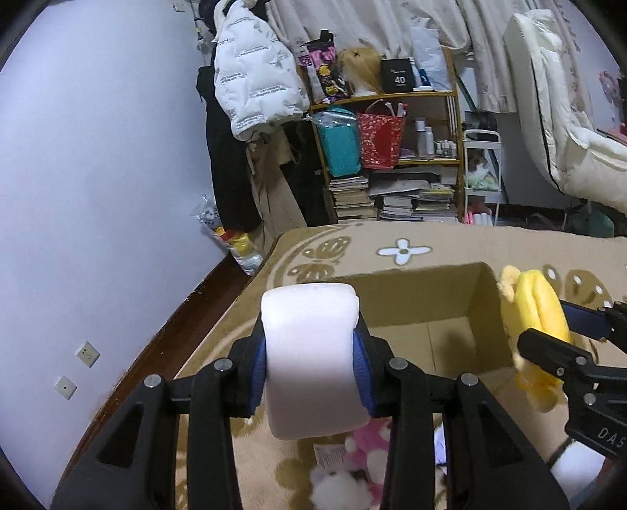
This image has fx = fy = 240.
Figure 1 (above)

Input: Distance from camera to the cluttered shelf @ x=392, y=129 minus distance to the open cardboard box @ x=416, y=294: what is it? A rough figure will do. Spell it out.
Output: five hundred eighty-six millimetres
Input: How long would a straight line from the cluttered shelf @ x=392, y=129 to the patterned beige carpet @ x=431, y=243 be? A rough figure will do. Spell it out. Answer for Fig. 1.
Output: six hundred forty-five millimetres
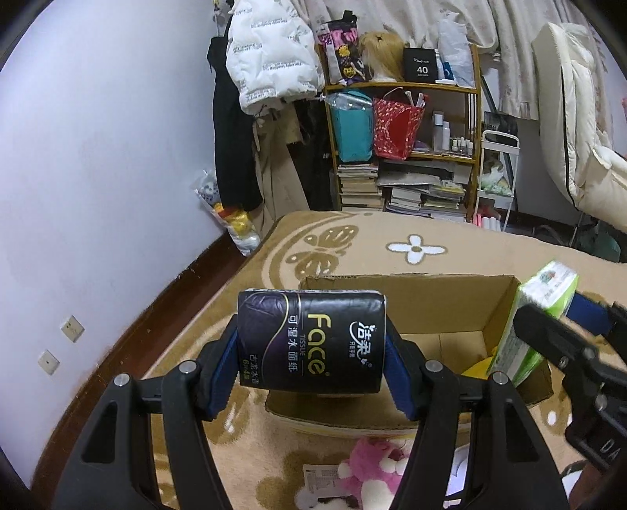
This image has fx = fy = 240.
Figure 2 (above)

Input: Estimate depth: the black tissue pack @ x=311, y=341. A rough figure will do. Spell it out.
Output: ninety-two millimetres
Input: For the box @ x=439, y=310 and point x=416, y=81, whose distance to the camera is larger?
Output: point x=416, y=81
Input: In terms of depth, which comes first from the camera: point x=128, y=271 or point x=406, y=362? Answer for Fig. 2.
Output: point x=406, y=362
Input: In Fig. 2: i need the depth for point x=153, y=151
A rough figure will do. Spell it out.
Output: eight hundred nineteen millimetres
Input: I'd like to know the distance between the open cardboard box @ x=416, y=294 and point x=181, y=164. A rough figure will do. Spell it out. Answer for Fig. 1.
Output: one thousand one hundred eighty-two millimetres
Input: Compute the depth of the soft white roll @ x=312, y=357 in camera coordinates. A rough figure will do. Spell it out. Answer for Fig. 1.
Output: ninety-four millimetres
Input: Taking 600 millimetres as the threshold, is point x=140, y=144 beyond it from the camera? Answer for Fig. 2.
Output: yes
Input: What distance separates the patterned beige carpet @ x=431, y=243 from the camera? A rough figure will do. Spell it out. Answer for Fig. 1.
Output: four hundred eighty-six millimetres
